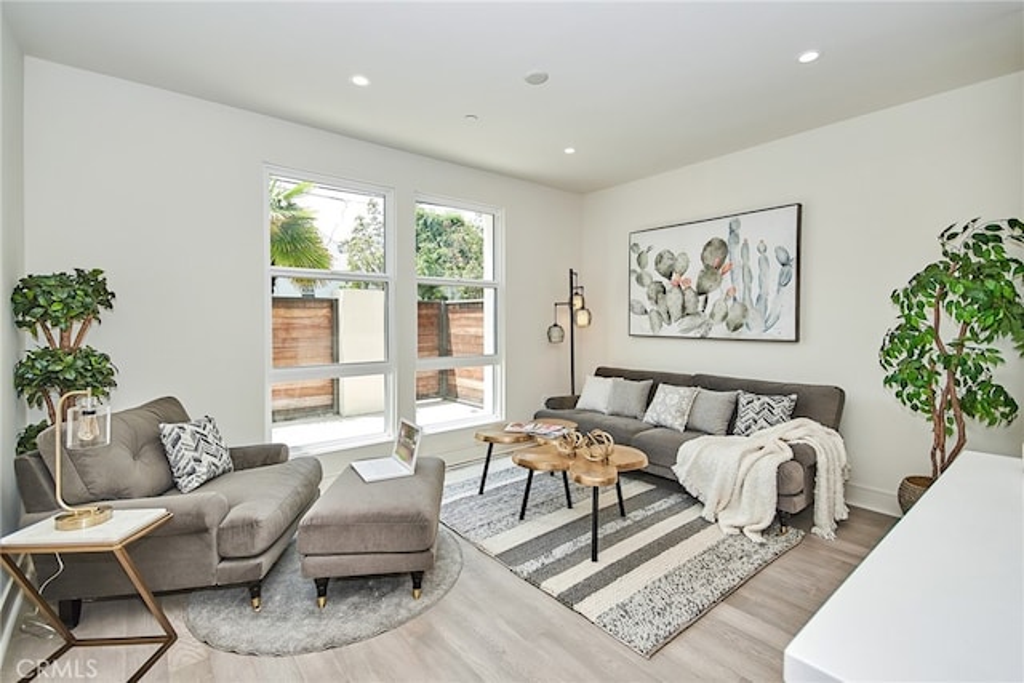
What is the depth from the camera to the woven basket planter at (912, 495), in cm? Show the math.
Edge pixels: (933, 478), (901, 514)
Real size across the line of sight ≈ 29.3 cm
Size in the image = √((933 - 901)² + (514 - 478)²) = 48 px
Focal length ≈ 480 px
Depth = focal length · real size / size in the image = 480 · 29.3 / 48 = 293.0 cm
